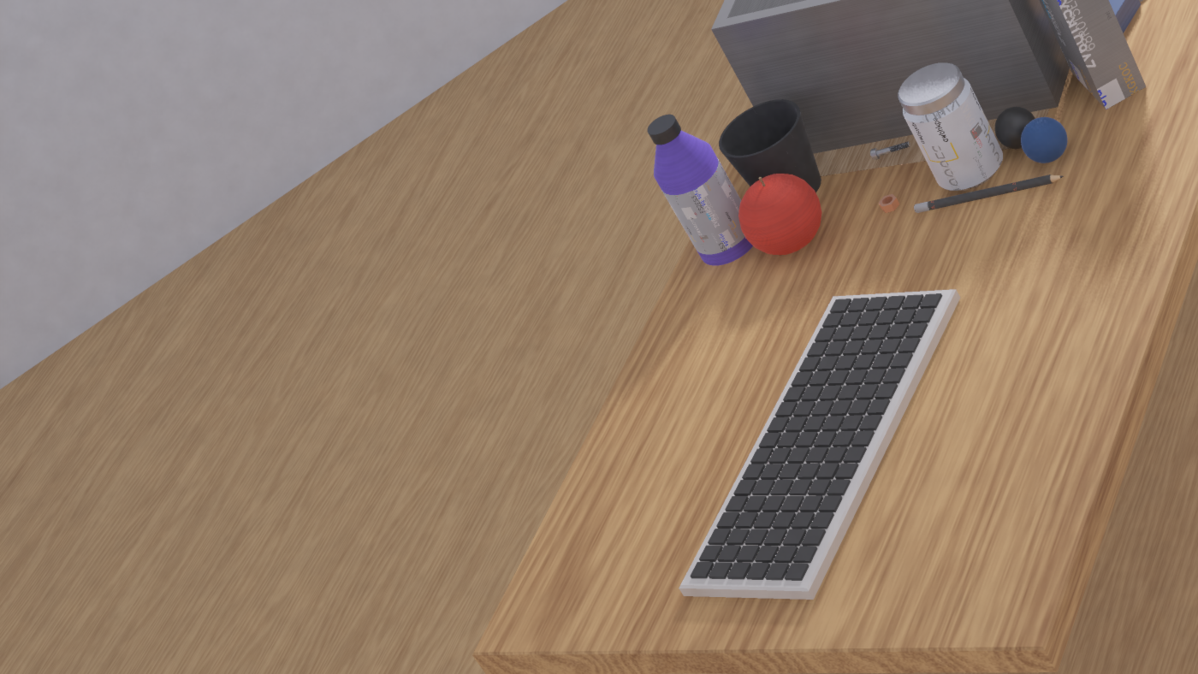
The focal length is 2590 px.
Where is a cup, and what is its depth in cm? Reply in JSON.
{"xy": [770, 143], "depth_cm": 258.8}
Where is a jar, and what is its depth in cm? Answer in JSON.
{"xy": [950, 127], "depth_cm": 239.4}
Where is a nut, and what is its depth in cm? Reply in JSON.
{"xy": [888, 203], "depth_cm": 247.3}
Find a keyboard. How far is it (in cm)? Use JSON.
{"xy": [821, 447], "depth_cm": 223.0}
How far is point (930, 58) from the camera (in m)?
2.484
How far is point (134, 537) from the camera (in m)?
4.354
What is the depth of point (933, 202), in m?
2.440
